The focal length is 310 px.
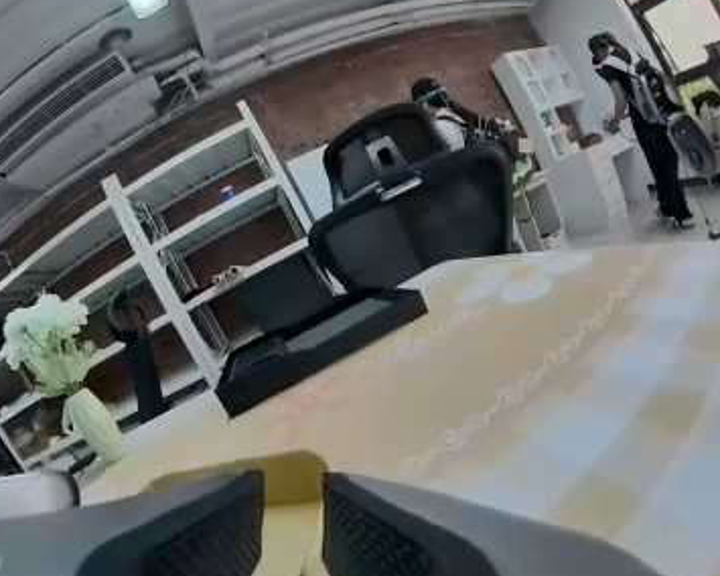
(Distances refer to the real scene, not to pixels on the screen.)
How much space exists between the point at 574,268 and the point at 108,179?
224.3 cm

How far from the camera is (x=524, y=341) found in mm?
256

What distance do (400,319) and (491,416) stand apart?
23.6cm

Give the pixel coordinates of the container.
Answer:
(270, 568)

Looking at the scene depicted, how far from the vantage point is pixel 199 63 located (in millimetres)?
1807

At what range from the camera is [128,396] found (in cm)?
198.3

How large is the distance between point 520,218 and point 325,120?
1738 mm

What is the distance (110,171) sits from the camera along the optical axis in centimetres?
199.6

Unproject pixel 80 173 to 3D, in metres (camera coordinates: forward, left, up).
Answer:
(1.834, 2.243, 1.046)

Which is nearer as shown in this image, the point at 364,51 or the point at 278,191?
the point at 278,191

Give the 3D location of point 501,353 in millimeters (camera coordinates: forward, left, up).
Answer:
(254, -122, -53)

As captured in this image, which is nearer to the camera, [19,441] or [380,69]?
[19,441]

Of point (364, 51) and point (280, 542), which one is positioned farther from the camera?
point (364, 51)

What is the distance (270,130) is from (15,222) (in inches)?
97.05

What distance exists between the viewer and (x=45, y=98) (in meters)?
1.17

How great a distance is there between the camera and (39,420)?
1.40 m

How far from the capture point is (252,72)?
2.10 meters

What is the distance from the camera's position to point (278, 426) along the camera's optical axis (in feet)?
0.93
